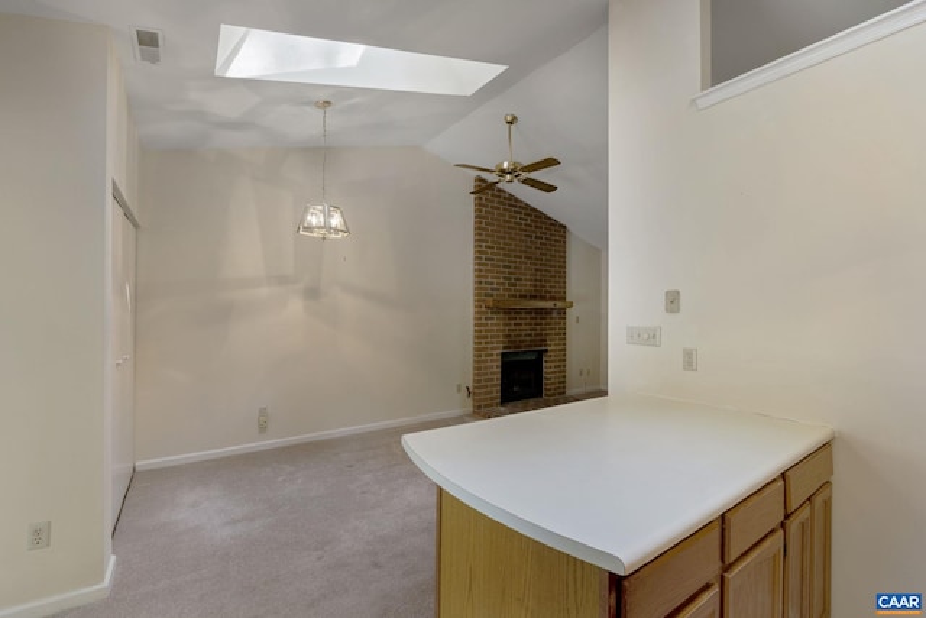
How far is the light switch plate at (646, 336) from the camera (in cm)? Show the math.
Edges: (626, 336), (661, 336)
Actual size: about 17.6 cm
Apparent size = 661 - 626 = 35 px
Focal length: about 420 px
Distance from the camera = focal length * actual size / apparent size = 420 * 17.6 / 35 = 211.2 cm
